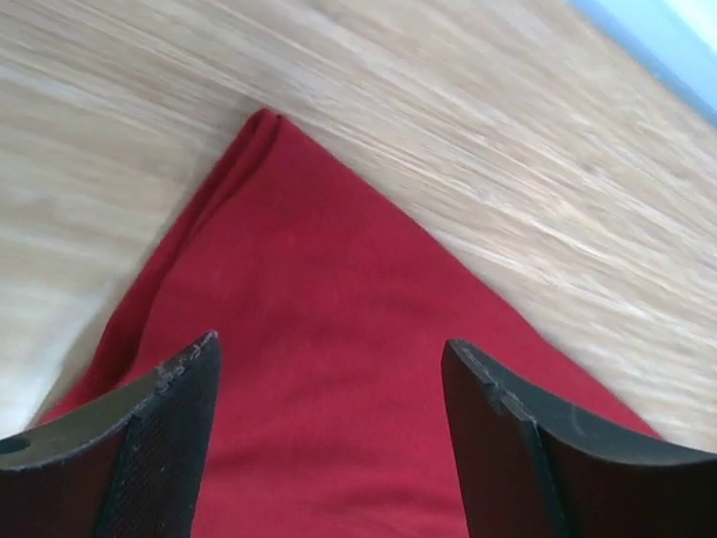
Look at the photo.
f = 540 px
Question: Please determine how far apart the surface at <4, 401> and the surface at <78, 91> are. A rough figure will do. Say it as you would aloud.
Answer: ten centimetres

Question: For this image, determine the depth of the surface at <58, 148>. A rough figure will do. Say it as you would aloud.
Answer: sixteen centimetres

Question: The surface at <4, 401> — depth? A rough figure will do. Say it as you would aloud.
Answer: seventeen centimetres

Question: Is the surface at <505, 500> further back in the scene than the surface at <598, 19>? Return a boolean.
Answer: false

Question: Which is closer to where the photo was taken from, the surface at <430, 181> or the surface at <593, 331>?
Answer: the surface at <430, 181>

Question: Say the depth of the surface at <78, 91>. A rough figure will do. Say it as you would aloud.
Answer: fifteen centimetres

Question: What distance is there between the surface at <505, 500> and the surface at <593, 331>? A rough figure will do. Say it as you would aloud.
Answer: twenty-three centimetres

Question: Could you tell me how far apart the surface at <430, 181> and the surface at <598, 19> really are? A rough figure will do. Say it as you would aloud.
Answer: ten centimetres

